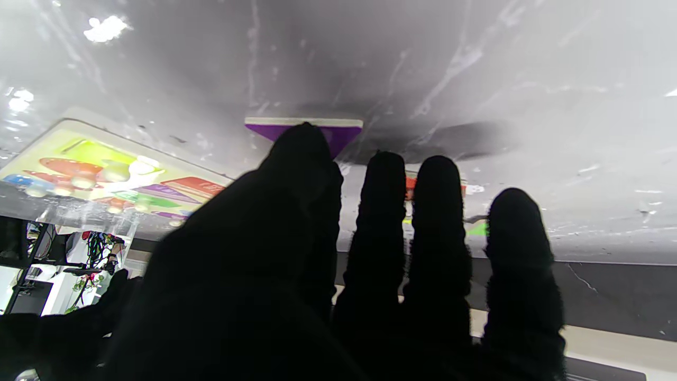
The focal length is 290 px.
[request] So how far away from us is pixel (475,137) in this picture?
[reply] about 10.9 centimeters
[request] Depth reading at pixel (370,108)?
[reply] about 9.8 centimeters
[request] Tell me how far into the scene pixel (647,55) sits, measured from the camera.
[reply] about 6.6 centimeters
